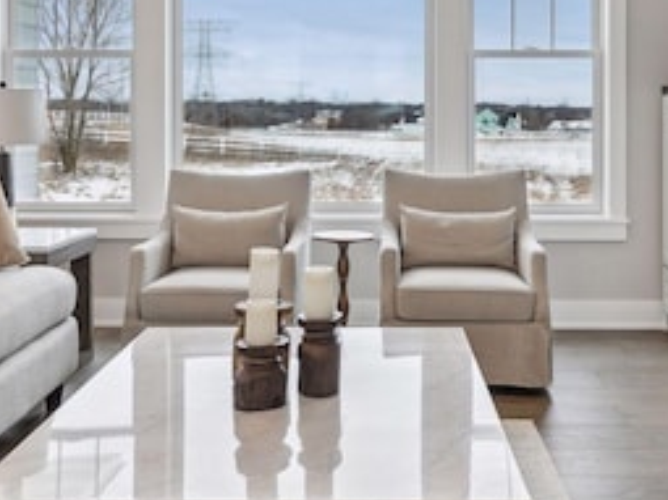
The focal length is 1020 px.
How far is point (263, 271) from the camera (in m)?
2.16
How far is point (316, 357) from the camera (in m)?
2.27
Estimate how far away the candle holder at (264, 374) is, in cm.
216.6
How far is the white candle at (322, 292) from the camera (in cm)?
222.1
